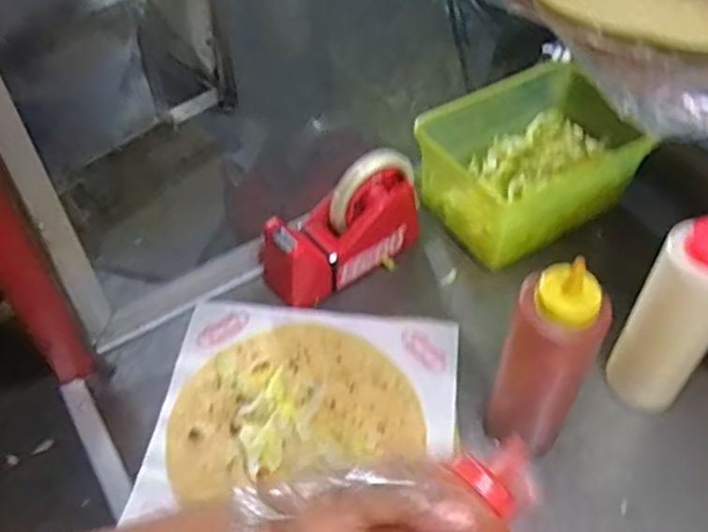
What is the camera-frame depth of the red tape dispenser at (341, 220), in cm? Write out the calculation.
Edges: (263, 278), (414, 176)
Real size across the line of sight ~ 17.4 cm
Size in pixels = sqrt((414 - 263)**2 + (278 - 176)**2) = 182 px
Focal length ~ 680 px
Depth = focal length * real size / size in pixels = 680 * 17.4 / 182 = 65.0 cm
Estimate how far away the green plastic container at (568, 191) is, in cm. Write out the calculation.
Edges: (431, 210), (609, 106)
Real size across the line of sight ~ 21.7 cm
Size in pixels = sqrt((609 - 431)**2 + (210 - 106)**2) = 206 px
Depth = focal length * real size / size in pixels = 680 * 21.7 / 206 = 71.6 cm
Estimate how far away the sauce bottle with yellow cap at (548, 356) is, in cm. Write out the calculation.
Edges: (582, 255), (501, 440)
Real size across the line of sight ~ 14.9 cm
Size in pixels = sqrt((582 - 501)**2 + (440 - 255)**2) = 202 px
Depth = focal length * real size / size in pixels = 680 * 14.9 / 202 = 50.2 cm
